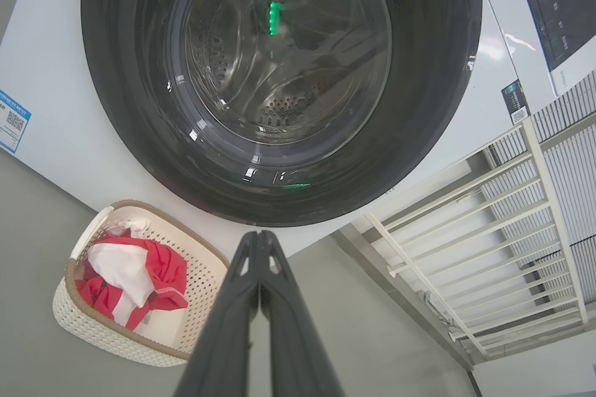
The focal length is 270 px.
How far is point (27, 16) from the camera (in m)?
0.357
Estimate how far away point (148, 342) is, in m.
0.412
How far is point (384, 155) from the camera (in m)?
0.428
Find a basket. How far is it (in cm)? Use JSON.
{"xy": [132, 346], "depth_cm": 42.6}
